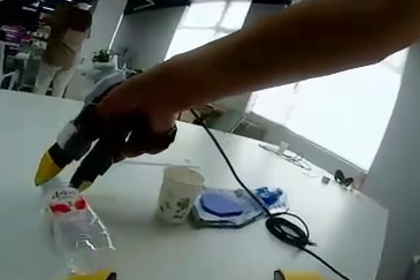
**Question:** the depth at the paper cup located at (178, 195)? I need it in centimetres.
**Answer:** 36.8 centimetres

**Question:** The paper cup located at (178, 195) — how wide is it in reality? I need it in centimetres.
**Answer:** 5.6 centimetres

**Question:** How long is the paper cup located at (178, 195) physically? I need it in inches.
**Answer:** 3.9 inches

